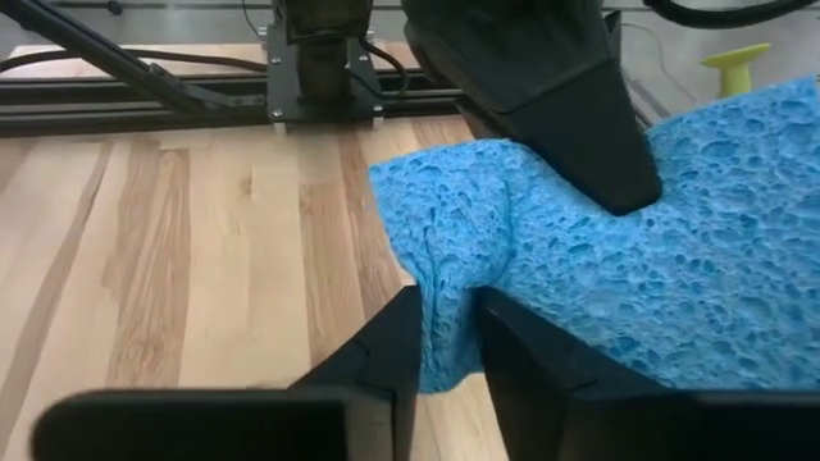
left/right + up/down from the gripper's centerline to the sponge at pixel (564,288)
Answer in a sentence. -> Move 0.030m to the right and 0.004m up.
